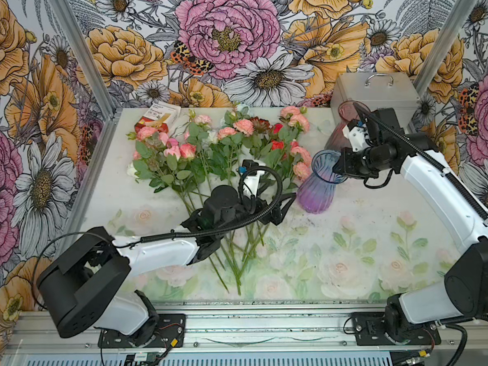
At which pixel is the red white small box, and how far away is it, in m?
(161, 115), 1.167 m
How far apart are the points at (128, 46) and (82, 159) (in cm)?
42.0
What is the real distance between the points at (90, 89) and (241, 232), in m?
0.75
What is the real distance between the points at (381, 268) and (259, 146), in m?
0.51
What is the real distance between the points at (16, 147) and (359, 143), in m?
0.84
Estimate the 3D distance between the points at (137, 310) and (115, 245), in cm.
21.6
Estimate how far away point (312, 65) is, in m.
1.12
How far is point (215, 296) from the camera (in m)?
0.81
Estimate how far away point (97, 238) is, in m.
0.45
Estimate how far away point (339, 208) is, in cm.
96.6
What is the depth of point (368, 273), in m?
0.84
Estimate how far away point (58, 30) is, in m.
0.94
